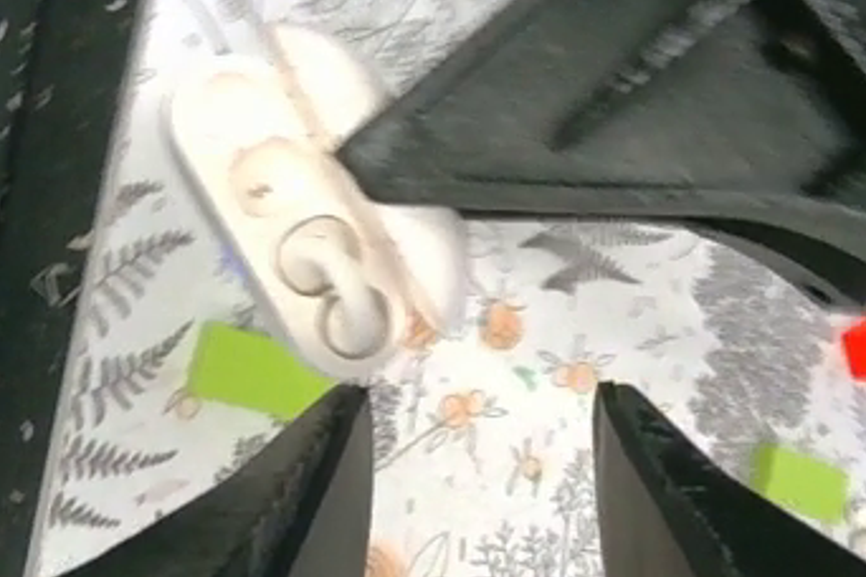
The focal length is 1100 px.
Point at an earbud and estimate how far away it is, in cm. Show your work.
Location: (322, 254)
Endpoints: (298, 225), (381, 349)
Apparent size = √((381 − 298)² + (349 − 225)²) = 149 px
Actual size ≈ 2.8 cm
Distance = focal length × actual size ÷ apparent size = 1100 × 2.8 ÷ 149 = 20.7 cm
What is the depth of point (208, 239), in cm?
37.3
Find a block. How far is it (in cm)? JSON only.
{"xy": [801, 482], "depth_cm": 49.4}
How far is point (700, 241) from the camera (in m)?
0.49
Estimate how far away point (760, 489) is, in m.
0.49
